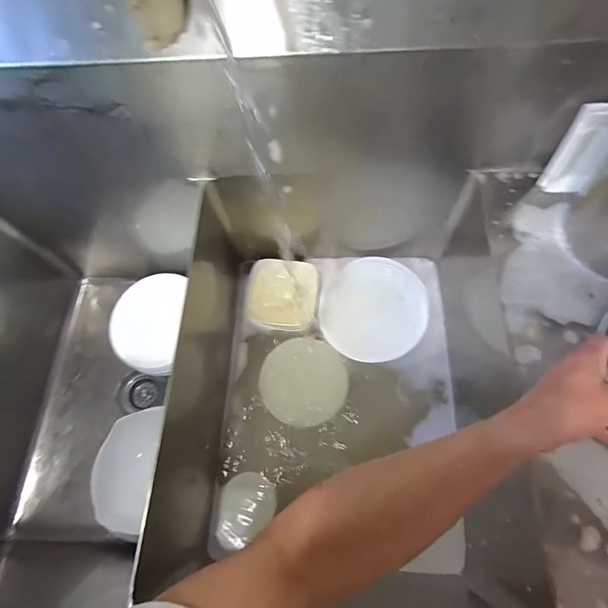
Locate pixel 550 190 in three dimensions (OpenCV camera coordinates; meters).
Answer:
(0.379, -0.172, 0.558)

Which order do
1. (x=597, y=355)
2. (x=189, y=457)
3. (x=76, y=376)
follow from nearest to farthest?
(x=597, y=355)
(x=189, y=457)
(x=76, y=376)

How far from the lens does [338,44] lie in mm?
439

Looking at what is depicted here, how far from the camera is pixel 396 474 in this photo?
275mm

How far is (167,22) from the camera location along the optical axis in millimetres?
445

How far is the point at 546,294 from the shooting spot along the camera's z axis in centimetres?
50.8

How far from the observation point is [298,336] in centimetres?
76.2

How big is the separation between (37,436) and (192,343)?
1.465 feet

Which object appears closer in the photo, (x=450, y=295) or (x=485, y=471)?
(x=485, y=471)

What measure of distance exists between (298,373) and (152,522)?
0.370 m

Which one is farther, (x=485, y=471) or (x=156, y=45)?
(x=156, y=45)

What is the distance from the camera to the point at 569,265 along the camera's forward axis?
0.512 m

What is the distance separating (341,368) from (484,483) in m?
0.459

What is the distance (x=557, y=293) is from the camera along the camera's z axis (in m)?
0.505

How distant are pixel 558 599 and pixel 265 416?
503mm

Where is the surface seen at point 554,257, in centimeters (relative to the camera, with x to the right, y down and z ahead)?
(36.1, -6.4, 51.7)

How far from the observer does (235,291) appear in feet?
2.719

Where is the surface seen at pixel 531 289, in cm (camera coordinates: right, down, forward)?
(32.8, -1.9, 51.6)

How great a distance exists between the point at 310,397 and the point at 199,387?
220mm

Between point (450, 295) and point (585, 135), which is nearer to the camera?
point (585, 135)

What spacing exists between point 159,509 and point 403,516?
1.690 ft

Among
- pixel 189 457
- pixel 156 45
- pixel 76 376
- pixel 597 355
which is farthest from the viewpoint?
pixel 76 376

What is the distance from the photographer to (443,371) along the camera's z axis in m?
0.711
